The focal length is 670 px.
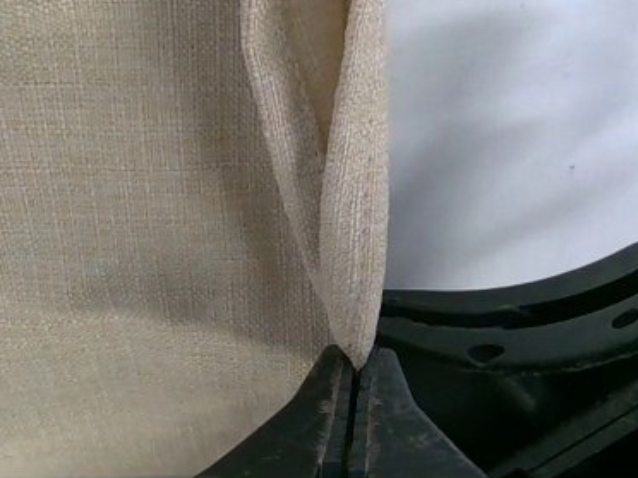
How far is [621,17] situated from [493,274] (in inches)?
4.17

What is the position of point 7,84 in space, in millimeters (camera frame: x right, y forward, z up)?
(-60, 140, 30)

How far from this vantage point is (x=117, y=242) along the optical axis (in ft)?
0.55

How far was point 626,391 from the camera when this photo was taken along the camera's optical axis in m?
0.14

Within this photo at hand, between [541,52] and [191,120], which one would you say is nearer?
[191,120]

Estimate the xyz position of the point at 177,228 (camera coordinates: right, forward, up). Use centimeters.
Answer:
(-3.5, 17.2, 0.2)

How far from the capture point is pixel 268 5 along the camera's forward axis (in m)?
0.14

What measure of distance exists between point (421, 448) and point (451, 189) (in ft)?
0.50

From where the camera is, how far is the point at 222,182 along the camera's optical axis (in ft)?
0.56

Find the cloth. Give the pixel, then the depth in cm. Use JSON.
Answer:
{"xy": [74, 156], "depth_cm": 15.3}

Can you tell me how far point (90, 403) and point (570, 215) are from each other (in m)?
0.20

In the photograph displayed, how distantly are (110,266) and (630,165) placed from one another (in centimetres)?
22.0

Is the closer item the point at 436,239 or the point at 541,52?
the point at 541,52

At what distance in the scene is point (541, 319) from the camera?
170 millimetres

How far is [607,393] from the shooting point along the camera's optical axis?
5.60 inches

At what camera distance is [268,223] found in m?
0.18

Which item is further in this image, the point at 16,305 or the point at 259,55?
the point at 16,305

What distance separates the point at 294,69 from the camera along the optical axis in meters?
0.15
